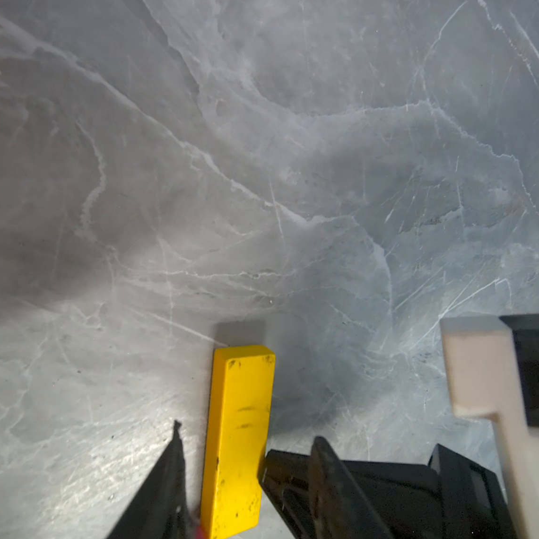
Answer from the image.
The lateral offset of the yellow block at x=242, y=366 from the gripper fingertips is 0.004 m left.
